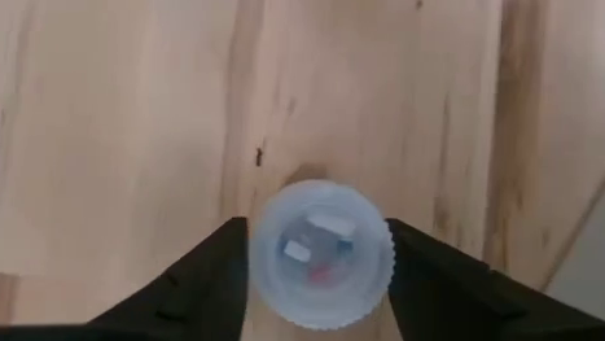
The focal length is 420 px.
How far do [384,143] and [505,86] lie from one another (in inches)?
2.04

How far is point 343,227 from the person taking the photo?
9.2cm

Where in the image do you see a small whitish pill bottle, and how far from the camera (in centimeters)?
[321,253], 9.2 centimeters

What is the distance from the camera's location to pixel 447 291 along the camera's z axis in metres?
0.07

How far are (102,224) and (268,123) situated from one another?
73 millimetres

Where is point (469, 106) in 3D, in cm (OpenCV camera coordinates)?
(6.3, -2.4, 16.2)

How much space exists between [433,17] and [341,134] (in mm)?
59

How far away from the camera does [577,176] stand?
0.16 meters

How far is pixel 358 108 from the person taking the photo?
161mm

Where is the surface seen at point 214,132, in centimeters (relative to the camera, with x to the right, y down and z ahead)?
(-3.4, -1.4, 15.8)

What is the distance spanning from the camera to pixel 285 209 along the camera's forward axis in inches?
3.66

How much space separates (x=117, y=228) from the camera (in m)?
0.15

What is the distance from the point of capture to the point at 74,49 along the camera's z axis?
0.16 meters

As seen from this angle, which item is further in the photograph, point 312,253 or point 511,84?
point 511,84

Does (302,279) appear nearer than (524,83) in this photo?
Yes

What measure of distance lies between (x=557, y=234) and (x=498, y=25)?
82 mm

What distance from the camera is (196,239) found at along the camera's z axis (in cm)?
15.4

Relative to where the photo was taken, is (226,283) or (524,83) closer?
(226,283)
